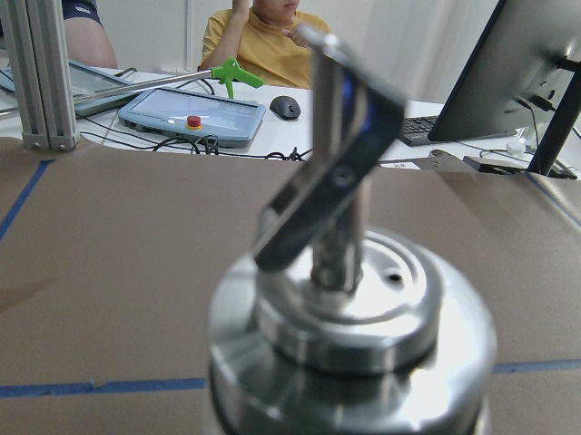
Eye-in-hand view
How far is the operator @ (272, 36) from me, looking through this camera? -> Roughly 1.432 meters.
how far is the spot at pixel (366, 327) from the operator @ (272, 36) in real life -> Somewhere around 1.457 meters.
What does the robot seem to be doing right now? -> It seems to be holding or approaching a shiny metal object above a brown work surface.
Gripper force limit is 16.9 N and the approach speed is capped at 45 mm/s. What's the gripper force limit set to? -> 16.9 N
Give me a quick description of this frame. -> A blurry silver metal part fills the foreground over a brown surface marked with blue lines, with a desk, a monitor, a mouse and people partly visible behind.
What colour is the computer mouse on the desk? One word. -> Black
